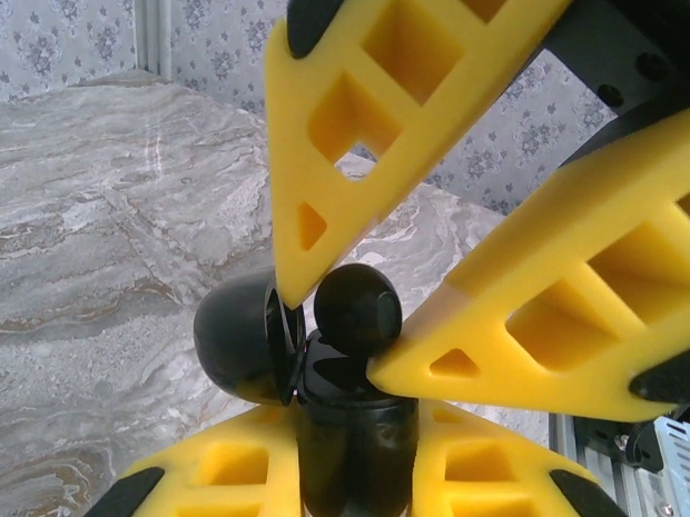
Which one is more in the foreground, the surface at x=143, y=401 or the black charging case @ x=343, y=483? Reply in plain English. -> The surface at x=143, y=401 and the black charging case @ x=343, y=483 differ in depth, and the closer of them is the black charging case @ x=343, y=483.
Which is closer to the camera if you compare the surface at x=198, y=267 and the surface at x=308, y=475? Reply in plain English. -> Checking the surface at x=198, y=267 against the surface at x=308, y=475, the one with less depth is the surface at x=308, y=475.
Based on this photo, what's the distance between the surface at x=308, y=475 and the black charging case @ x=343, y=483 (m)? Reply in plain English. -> A straight line from the surface at x=308, y=475 to the black charging case @ x=343, y=483 would be 0.006 m long.
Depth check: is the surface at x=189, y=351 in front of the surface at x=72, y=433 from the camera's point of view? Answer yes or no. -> No
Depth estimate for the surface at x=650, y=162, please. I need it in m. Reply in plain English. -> The surface at x=650, y=162 is at a depth of 0.046 m.
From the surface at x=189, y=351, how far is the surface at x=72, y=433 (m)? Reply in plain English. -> The vector from the surface at x=189, y=351 to the surface at x=72, y=433 has a length of 0.090 m.
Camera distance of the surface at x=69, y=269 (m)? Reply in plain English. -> Looking through the camera, the surface at x=69, y=269 is about 0.369 m away.
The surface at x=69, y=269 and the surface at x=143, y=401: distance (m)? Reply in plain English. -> From the surface at x=69, y=269 to the surface at x=143, y=401 it is 0.149 m.
